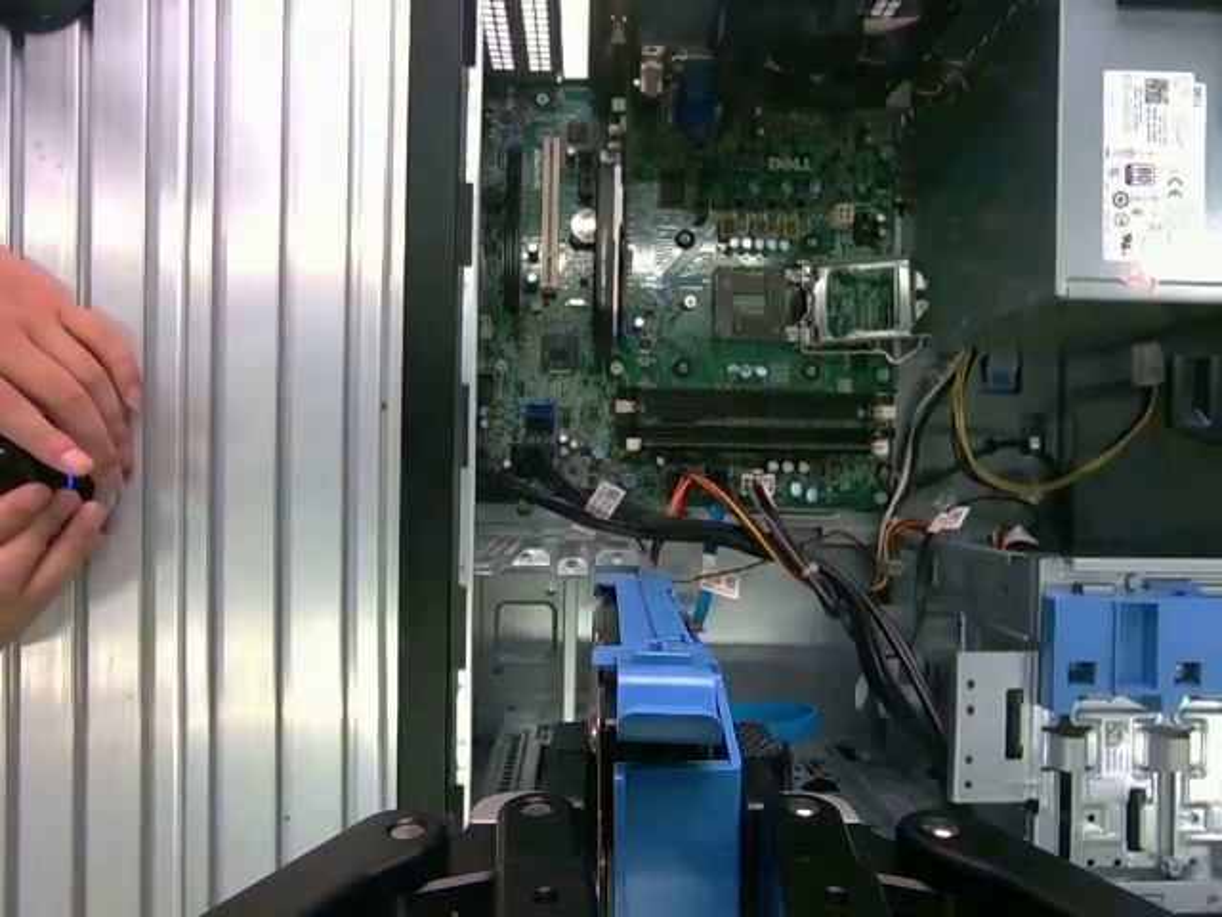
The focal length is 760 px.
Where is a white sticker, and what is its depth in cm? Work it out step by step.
Location: (1152, 109)
Edges: (1155, 73), (1155, 255)
Apparent span = 255 - 73 = 182 px
Actual span ≈ 7.4 cm
Distance from the camera = focal length · actual span / apparent span = 760 · 7.4 / 182 = 30.9 cm
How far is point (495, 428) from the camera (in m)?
0.43
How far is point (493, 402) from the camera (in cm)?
43.4
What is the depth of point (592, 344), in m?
0.44
